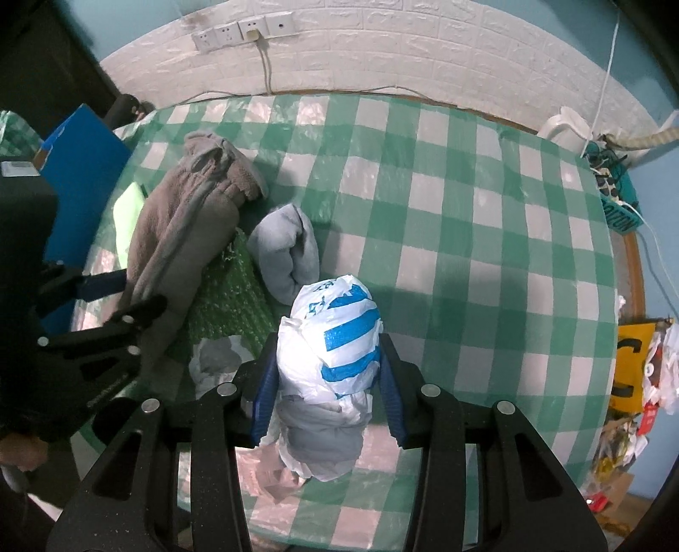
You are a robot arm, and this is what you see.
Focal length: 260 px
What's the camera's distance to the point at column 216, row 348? Looks like 14.9 cm.
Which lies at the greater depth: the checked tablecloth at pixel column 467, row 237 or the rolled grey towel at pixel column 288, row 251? The checked tablecloth, I'd say.
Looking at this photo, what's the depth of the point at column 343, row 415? Roughly 8.9 cm.
